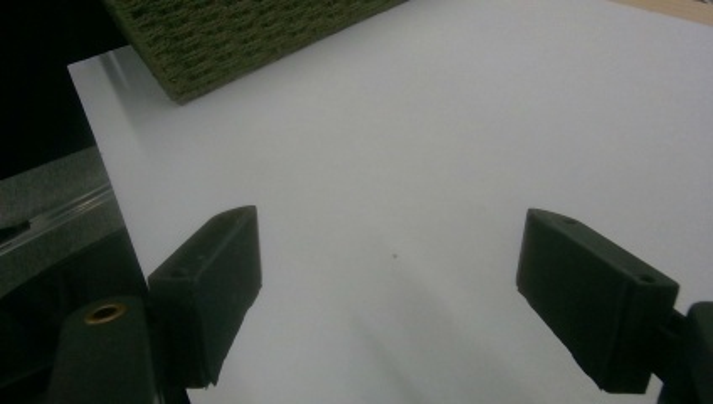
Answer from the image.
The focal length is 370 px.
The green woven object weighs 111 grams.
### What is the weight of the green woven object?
111 grams

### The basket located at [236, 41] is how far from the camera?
339 mm

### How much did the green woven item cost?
The photo can't tell

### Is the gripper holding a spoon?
No, it isn't

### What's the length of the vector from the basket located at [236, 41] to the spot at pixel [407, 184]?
219 mm

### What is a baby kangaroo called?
A joey

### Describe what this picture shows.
Two dark gripper fingers are held apart over a mostly empty white surface, with part of a green woven object at the top edge.

